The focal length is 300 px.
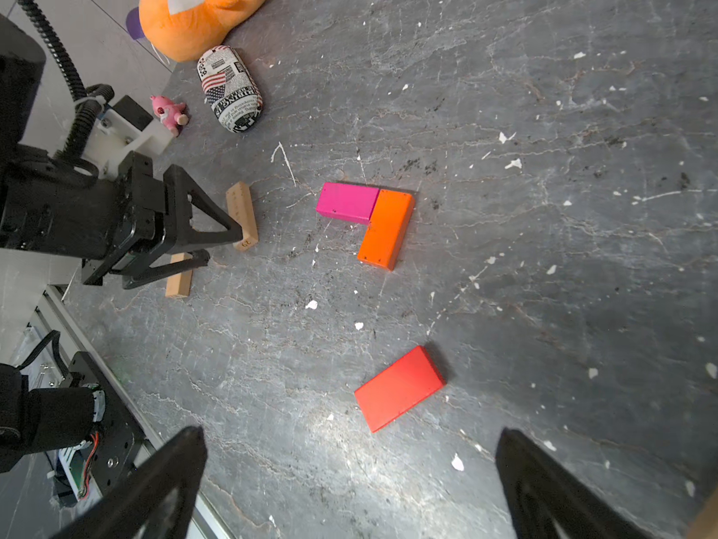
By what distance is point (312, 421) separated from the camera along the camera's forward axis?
9.80 inches

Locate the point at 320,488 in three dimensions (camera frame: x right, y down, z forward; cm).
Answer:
(-3.0, 15.8, 23.2)

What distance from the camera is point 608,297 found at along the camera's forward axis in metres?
0.19

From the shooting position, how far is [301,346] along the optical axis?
27.2 cm

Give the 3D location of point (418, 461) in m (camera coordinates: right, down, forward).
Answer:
(0.041, 0.124, 0.208)

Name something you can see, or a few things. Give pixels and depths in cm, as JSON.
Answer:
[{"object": "newspaper-print cushion", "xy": [230, 95], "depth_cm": 37.3}]

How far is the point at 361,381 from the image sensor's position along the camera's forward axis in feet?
0.79

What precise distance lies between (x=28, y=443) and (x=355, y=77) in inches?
19.48

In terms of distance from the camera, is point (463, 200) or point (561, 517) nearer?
point (561, 517)

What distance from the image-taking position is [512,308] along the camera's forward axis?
207 millimetres

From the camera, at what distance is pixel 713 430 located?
154 mm

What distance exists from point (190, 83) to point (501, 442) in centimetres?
61.6

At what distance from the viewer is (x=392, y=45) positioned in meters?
0.32

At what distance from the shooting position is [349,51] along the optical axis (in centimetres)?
34.4

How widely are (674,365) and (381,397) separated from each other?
167 mm

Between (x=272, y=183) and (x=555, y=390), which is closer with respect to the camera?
(x=555, y=390)

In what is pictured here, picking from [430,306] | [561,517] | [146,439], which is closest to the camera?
[561,517]

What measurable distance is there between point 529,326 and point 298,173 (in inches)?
10.17
